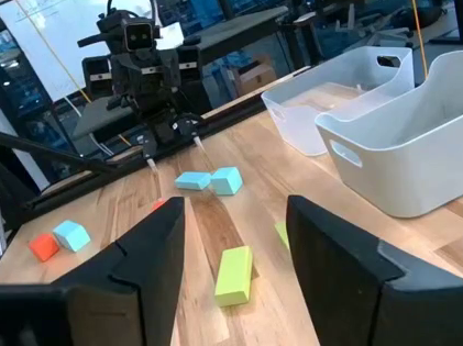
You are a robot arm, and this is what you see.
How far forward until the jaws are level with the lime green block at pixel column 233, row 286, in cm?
17 cm

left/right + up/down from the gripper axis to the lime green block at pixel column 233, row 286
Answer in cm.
1 cm to the right and 18 cm down

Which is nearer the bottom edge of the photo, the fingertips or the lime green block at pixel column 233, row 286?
the lime green block at pixel column 233, row 286

